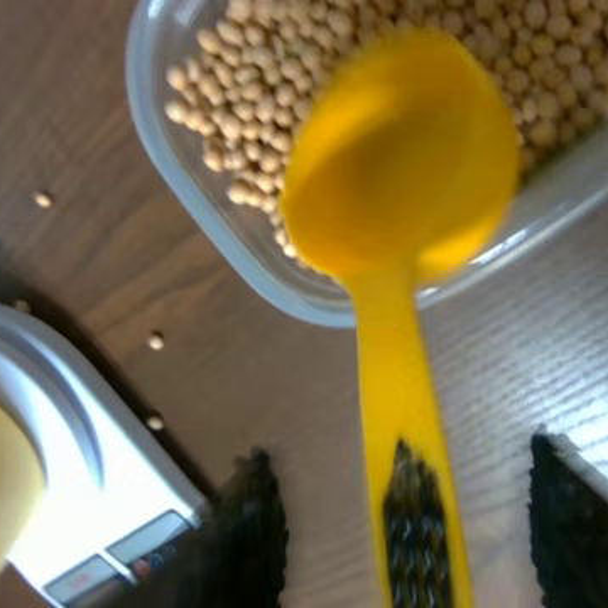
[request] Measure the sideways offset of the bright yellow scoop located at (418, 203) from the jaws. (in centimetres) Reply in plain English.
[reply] Estimate: 0.6 centimeters right.
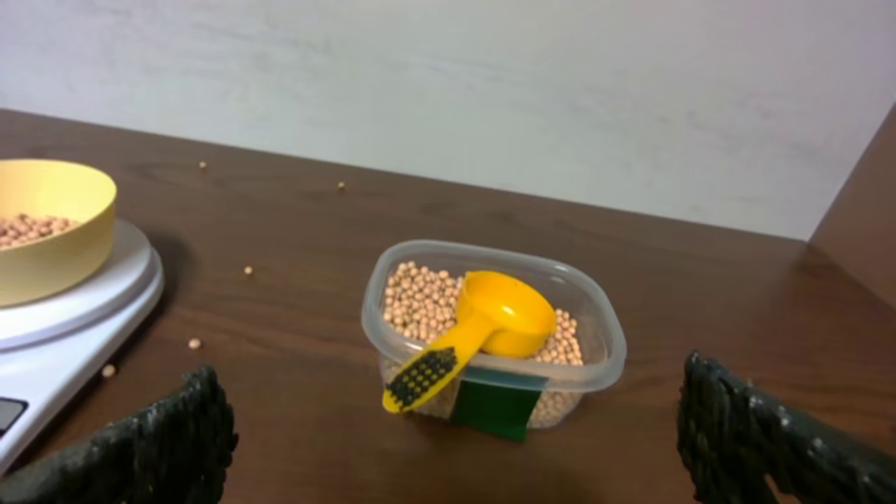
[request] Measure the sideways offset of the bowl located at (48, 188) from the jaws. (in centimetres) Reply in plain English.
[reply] Estimate: 27.4 centimeters left.
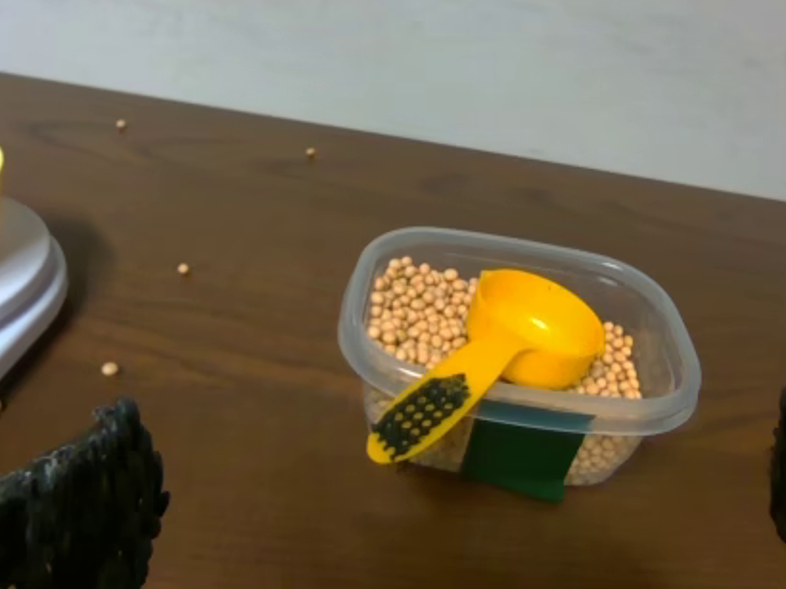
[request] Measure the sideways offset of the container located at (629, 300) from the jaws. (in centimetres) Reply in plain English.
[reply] Estimate: 9.3 centimeters right.
